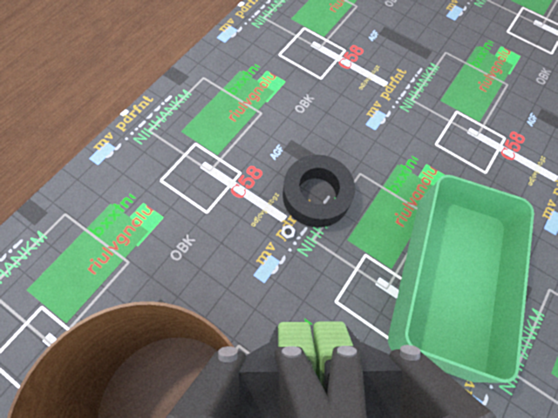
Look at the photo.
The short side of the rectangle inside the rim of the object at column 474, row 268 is 6.8 centimetres.
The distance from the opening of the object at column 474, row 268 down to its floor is 3.6 centimetres.
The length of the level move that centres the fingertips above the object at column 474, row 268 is 14.5 centimetres.
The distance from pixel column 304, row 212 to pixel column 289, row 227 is 1.9 centimetres.
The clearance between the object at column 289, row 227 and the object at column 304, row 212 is 0.8 centimetres.
